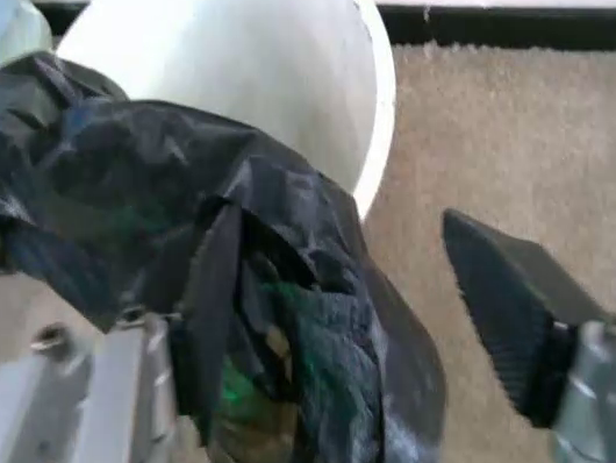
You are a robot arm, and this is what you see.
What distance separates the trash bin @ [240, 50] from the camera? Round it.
Around 38 centimeters.
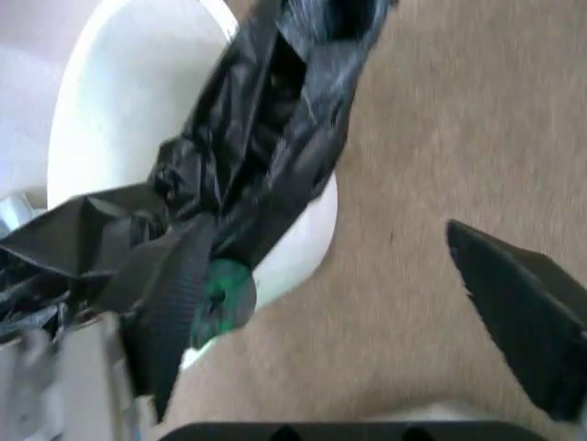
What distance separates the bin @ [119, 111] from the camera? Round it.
Around 35 centimeters.
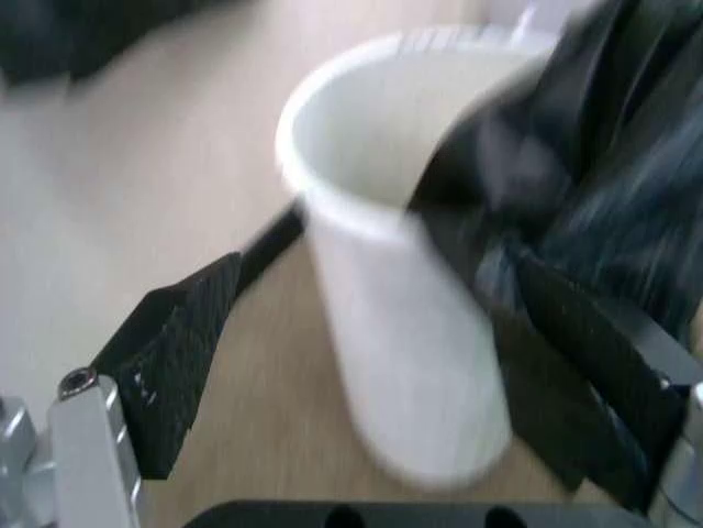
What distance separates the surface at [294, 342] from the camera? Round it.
Around 51 centimeters.
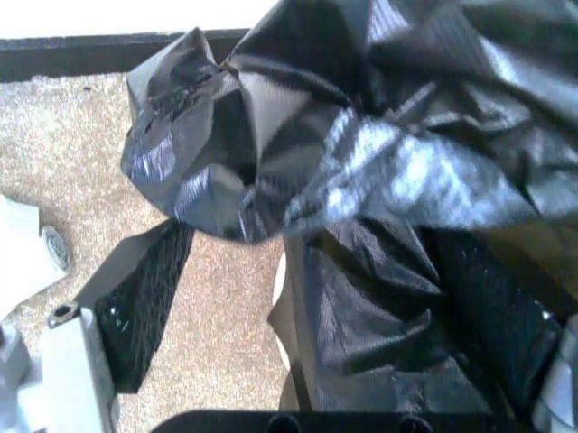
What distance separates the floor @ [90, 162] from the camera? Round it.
Around 38 centimeters.
